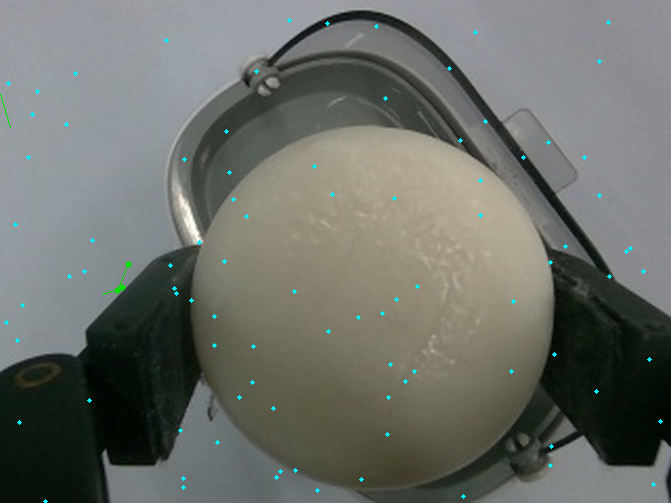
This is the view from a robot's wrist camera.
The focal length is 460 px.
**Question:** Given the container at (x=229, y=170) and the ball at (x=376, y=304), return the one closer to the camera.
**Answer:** The ball.

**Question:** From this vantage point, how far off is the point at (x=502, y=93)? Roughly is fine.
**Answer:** Around 17 centimeters.

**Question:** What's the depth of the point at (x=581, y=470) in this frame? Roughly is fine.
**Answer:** Around 16 centimeters.

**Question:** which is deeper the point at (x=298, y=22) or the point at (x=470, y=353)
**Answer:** The point at (x=298, y=22).

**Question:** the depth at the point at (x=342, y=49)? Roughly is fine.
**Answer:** Around 13 centimeters.

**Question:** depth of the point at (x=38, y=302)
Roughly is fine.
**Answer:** Around 18 centimeters.

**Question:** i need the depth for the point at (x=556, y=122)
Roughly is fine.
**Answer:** Around 17 centimeters.

